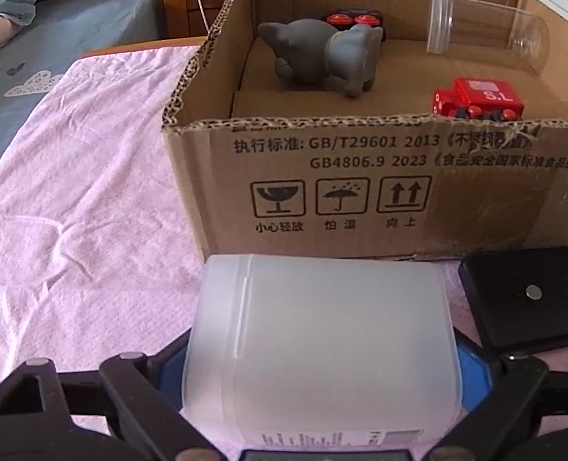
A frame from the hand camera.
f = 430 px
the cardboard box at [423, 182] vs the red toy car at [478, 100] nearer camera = the cardboard box
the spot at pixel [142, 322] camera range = 17.7 centimetres
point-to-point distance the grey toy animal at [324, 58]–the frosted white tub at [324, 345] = 19.1 centimetres
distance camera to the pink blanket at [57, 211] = 22.5 centimetres
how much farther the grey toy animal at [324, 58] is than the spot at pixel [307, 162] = 10.3 centimetres
